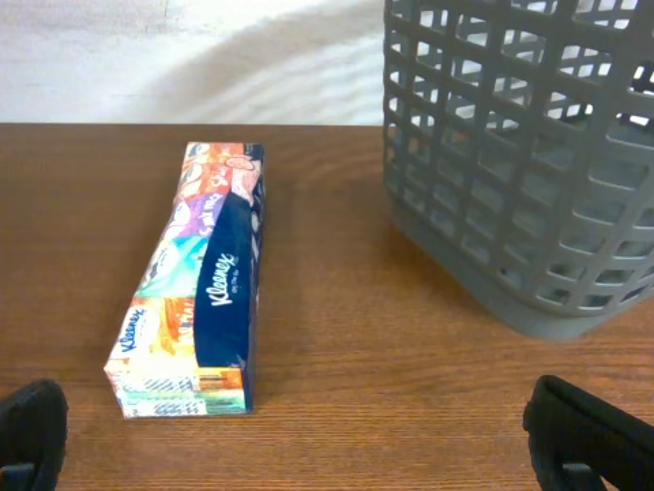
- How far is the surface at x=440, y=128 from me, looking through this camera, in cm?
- Approx. 29.9 cm.
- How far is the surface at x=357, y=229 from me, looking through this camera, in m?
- Approx. 0.421 m.
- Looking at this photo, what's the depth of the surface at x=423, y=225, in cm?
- Approx. 37.6 cm.
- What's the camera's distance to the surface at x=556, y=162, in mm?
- Approx. 248 mm.
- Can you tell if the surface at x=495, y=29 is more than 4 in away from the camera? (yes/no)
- Yes.
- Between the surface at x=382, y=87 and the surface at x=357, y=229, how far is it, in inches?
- Approx. 10.2 in.
